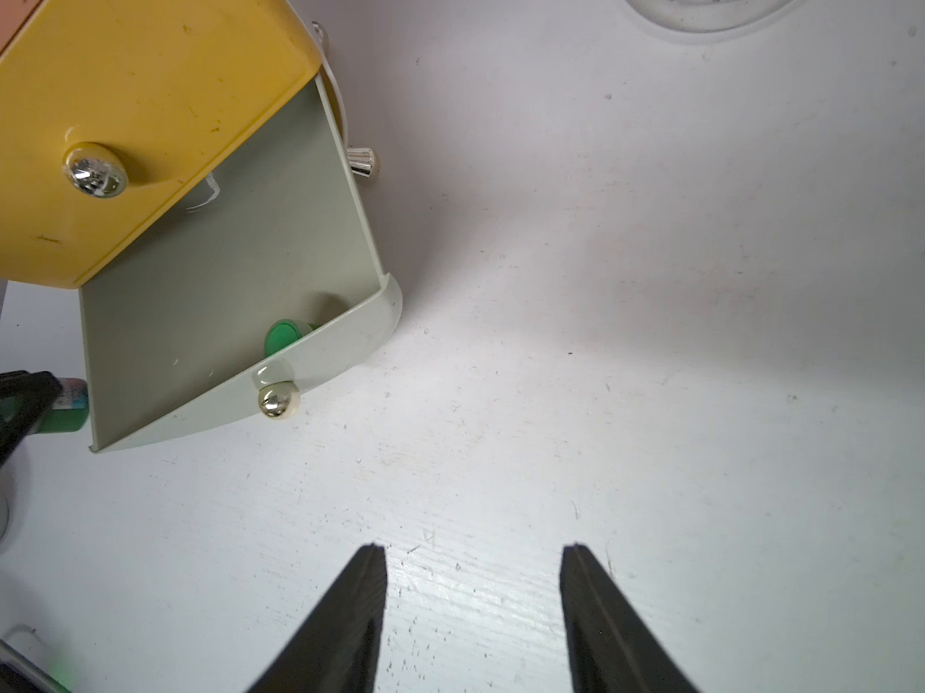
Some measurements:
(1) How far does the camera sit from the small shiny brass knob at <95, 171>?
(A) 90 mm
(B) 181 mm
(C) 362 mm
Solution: B
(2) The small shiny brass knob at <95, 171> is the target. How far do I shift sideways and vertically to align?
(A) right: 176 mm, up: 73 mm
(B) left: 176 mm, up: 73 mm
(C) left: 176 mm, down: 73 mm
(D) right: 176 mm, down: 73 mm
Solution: B
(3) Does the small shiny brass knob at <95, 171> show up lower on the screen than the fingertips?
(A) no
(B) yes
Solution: A
